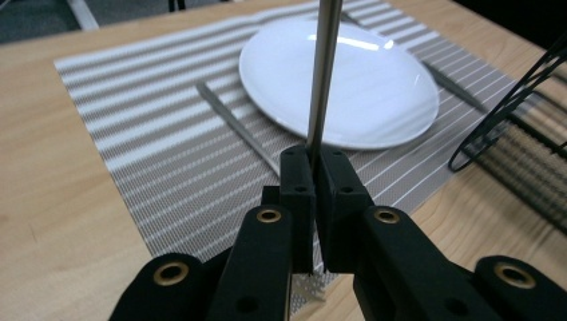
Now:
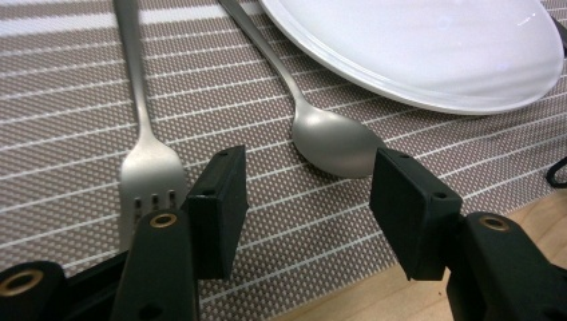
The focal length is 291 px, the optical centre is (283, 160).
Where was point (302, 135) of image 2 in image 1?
hidden
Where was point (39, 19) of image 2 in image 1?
[119, 156]
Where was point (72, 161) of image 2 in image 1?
[182, 238]
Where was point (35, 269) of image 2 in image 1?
on the gripper
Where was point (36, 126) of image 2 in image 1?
[152, 224]
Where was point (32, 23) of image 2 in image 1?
[117, 160]
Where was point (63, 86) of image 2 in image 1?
[155, 195]
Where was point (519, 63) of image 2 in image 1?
[415, 102]
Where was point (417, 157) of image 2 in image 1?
[374, 178]
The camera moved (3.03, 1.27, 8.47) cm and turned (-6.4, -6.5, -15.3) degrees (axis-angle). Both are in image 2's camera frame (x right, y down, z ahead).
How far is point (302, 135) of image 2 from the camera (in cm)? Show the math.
In image 1: hidden, so can't triangulate
Depth by eye ~ 12.9 cm
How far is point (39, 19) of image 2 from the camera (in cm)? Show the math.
In image 1: (119, 156)
Lens distortion: small
Corrected for the turn = (119, 156) rotated by (6.4, 6.5, 15.3) degrees = (168, 87)
Parallax in x = 168 - 39 = 129 px
Pixels from centre = 168 - 283 = -115 px
Depth = (focal length * move right - pixels from centre * move ahead) / parallax = (291 * 3.03 - (-115) * 8.47) / 129 = (881.73 - (-974.05)) / 129 = 1855.78 / 129 = 14.4 cm
